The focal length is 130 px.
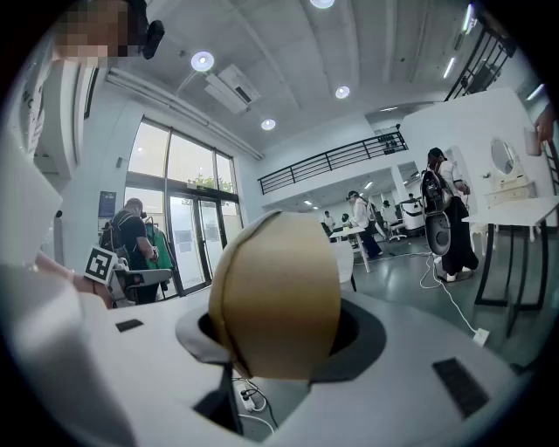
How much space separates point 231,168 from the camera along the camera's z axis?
4763mm

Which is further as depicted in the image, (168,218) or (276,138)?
(276,138)

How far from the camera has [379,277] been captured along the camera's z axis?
1.600 m

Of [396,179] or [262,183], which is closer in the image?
[396,179]

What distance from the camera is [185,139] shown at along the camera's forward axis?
10.107 ft

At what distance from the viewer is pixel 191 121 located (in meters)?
2.917

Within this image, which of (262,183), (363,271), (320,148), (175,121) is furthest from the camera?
(262,183)

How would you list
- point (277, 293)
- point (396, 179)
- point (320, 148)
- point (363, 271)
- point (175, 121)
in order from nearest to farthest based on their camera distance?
point (277, 293) → point (363, 271) → point (175, 121) → point (396, 179) → point (320, 148)

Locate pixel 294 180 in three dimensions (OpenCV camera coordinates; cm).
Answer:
(61.8, -166.5, 508.1)

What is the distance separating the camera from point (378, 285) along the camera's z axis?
1392 mm

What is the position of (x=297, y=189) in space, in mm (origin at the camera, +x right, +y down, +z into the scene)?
(692, -1229, 4909)

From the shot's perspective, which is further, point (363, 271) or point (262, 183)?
point (262, 183)

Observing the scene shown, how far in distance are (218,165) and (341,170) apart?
4.299 metres

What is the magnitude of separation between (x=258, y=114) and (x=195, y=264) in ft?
18.303

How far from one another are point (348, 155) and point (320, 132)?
5.112 feet

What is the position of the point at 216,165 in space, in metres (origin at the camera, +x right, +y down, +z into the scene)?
(-2.125, -1.914, 4.000)

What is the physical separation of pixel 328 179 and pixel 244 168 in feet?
10.749

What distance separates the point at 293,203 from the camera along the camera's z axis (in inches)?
254.75

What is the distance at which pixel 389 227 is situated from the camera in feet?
9.984

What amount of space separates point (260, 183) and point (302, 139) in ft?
8.687

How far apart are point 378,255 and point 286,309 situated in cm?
341.6

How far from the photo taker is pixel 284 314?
76 mm

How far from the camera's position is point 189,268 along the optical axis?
2629mm
